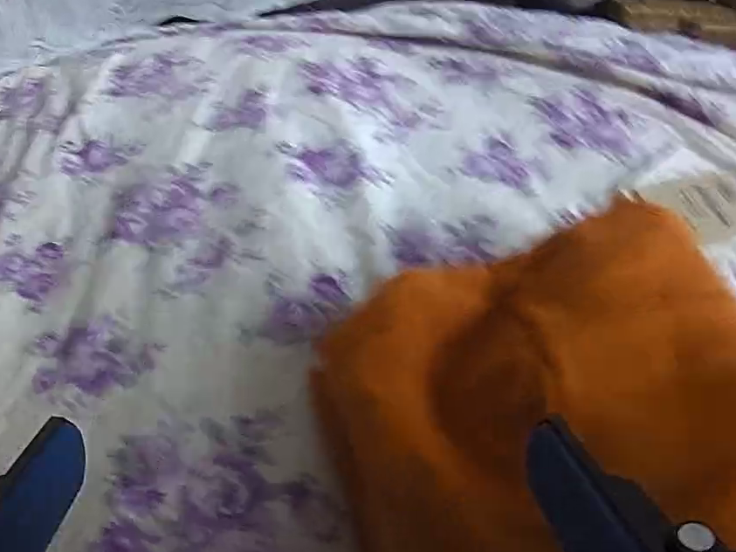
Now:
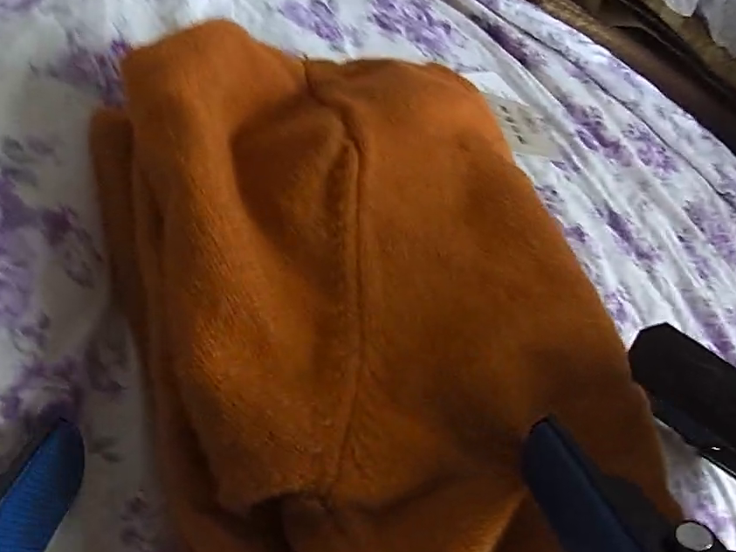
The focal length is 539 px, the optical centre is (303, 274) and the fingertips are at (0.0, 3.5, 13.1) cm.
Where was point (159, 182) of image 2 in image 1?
[381, 465]
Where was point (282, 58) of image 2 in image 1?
[466, 280]
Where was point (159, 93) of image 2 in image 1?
[359, 385]
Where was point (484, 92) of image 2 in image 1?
[677, 183]
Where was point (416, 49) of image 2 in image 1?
[600, 157]
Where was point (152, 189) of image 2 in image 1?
[371, 469]
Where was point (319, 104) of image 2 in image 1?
[509, 318]
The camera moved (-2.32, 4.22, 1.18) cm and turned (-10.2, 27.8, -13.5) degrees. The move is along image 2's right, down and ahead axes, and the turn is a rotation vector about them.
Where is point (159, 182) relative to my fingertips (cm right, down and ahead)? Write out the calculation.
In image 1: (381, 465)
Lens distortion: small
Without the rotation = (381, 465) rotated by (10.2, -27.8, 13.5) degrees = (78, 352)
Parallax in y = 352 − 182 = 170 px
Pixels from centre = 352 − 274 = 78 px
Depth = (focal length × move down − pixels from centre × move ahead) ÷ parallax = (539 × 4.22 − 78 × 1.18) ÷ 170 = (2274.58 − 92.04) ÷ 170 = 2182.54 ÷ 170 = 12.8 cm
Right of the camera = (x − centre x) × depth ÷ focal length = (159 − 303) × 12.8 ÷ 539 = -3.4 cm
Down from the camera = (y − centre y) × depth ÷ focal length = (182 − 274) × 12.8 ÷ 539 = -2.2 cm
From the fingertips = (right, down, depth) − fingertips = (-3.4, -2.2, 12.8) − (0.0, 3.5, 13.1) = (-3.4, -5.7, -0.3) cm
Between the fingers? no
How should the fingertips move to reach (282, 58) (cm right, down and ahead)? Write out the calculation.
In image 1: (466, 280)
Lens distortion: too large to triangulate
Depth by eye ≈ 16.1 cm
Right of the camera ≈ -0.7 cm
Down from the camera ≈ -6.8 cm
From the fingertips = (right, down, depth) − fingertips = (-0.7, -6.8, 16.1) − (0.0, 3.5, 13.1) = (-0.7, -10.3, 3.0) cm
Between the fingers? no
